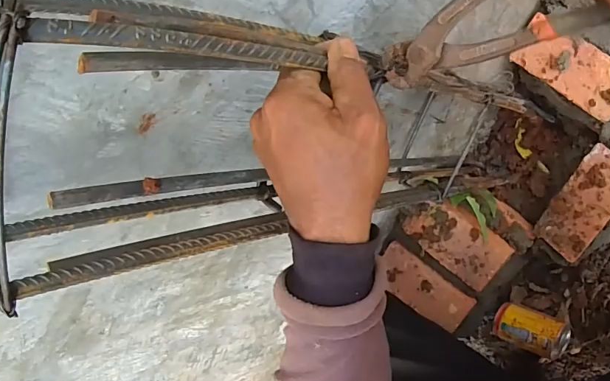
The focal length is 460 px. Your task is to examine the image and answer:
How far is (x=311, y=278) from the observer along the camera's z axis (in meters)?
0.24

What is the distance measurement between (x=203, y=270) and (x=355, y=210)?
9.73 inches

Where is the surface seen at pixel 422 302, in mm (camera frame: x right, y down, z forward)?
(175, 171, 662)

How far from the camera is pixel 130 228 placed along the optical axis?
0.34 meters

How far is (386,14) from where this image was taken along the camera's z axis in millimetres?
364

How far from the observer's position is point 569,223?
0.54 m

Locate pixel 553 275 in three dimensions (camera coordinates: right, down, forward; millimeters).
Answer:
(398, 140, 646)

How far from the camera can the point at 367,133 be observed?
0.780 ft

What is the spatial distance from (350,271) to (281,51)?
0.404 ft

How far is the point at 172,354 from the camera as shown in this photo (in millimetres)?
486

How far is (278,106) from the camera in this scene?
241 millimetres

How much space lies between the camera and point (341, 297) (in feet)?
0.80

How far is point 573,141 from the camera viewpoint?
599 millimetres

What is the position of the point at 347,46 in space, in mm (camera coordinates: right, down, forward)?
(22, -87, 267)
